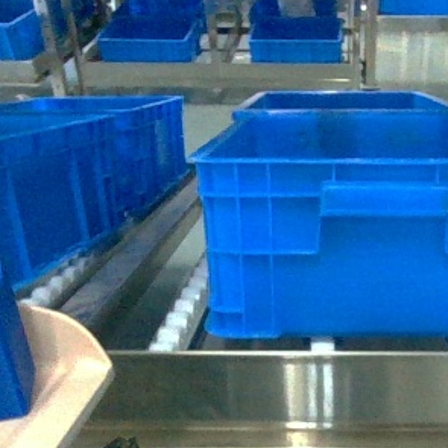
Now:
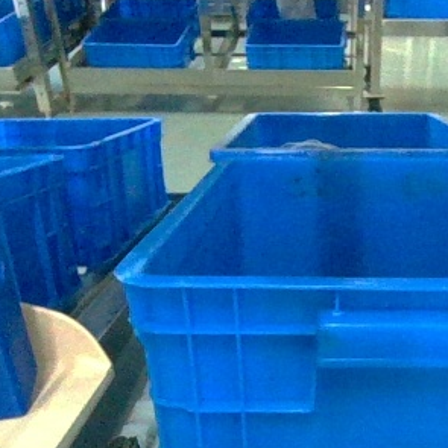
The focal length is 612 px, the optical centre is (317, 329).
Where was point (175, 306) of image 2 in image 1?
[228, 177]
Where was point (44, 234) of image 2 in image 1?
[102, 175]
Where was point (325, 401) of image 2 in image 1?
[326, 248]
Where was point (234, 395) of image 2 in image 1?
[265, 242]
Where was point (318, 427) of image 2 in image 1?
[321, 266]
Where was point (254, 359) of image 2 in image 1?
[279, 215]
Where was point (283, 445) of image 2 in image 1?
[297, 281]
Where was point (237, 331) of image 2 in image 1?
[269, 195]
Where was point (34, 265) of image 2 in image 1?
[94, 198]
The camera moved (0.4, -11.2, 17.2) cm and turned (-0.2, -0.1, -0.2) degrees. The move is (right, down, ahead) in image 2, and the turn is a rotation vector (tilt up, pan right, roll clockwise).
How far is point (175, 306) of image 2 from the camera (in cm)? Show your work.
Match in image 1: (228, 177)
Lens distortion: small
Without the rotation = (228, 177) rotated by (0.2, 0.1, 0.2) degrees = (230, 174)
Shift in y = 174 − 306 = -132 px
Pixels from centre = 174 − 329 = -155 px
Depth = (focal length × move down − pixels from centre × move ahead) ÷ shift = (612 × (-11.2) − (-155) × 17.2) ÷ (-132) = (-6854.4 − (-2666)) ÷ (-132) = -4188.4 ÷ (-132) = 31.7 cm
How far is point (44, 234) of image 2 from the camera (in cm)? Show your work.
Match in image 1: (102, 175)
Lens distortion: small
Without the rotation = (102, 175) rotated by (0.2, 0.1, 0.2) degrees = (104, 172)
Shift in y = 172 − 234 = -62 px
Pixels from centre = 172 − 329 = -157 px
Depth = (focal length × move down − pixels from centre × move ahead) ÷ shift = (612 × (-11.2) − (-157) × 17.2) ÷ (-62) = (-6854.4 − (-2700.4)) ÷ (-62) = -4154 ÷ (-62) = 67.0 cm
